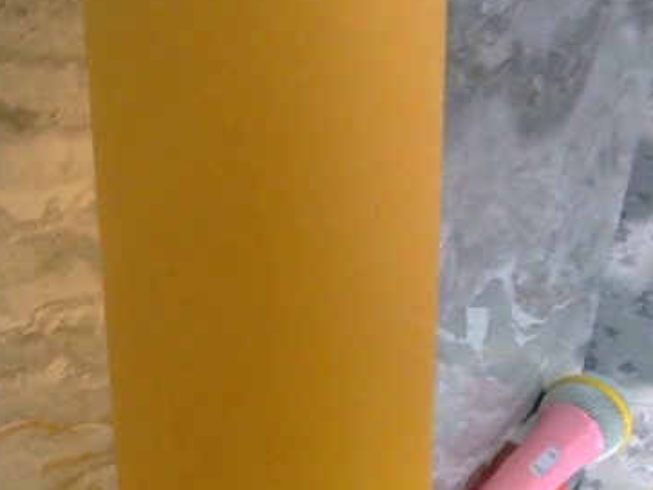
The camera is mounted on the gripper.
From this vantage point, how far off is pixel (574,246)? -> Looks like 42.3 centimetres.
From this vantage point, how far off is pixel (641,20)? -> Looks like 41.9 centimetres.
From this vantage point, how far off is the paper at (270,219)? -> Looks like 5.2 centimetres.
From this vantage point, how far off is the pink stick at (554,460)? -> Looks like 39.0 centimetres.
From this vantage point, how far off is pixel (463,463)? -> Looks like 35.7 centimetres.
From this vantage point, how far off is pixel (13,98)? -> Looks like 11.2 centimetres.
